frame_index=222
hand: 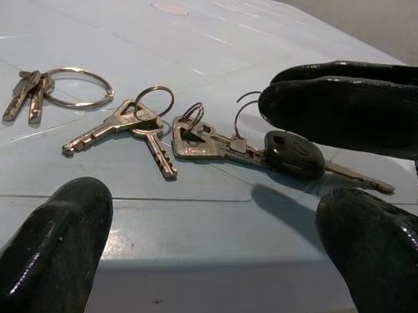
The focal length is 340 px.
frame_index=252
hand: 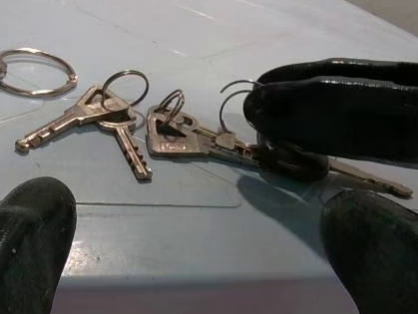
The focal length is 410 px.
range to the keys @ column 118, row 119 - 7 in
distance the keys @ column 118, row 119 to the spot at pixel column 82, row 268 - 3 in
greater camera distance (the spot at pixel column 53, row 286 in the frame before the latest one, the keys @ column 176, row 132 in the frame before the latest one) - The keys @ column 176, row 132 in the frame before the latest one
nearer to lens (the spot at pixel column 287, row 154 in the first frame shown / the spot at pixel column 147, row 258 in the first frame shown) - The spot at pixel column 147, row 258 in the first frame shown
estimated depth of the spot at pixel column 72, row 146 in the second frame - 6 in
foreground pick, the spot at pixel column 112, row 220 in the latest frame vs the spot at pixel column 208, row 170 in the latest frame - The spot at pixel column 112, row 220 in the latest frame
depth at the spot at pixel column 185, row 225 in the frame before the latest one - 5 in
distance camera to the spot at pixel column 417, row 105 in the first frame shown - 5 in
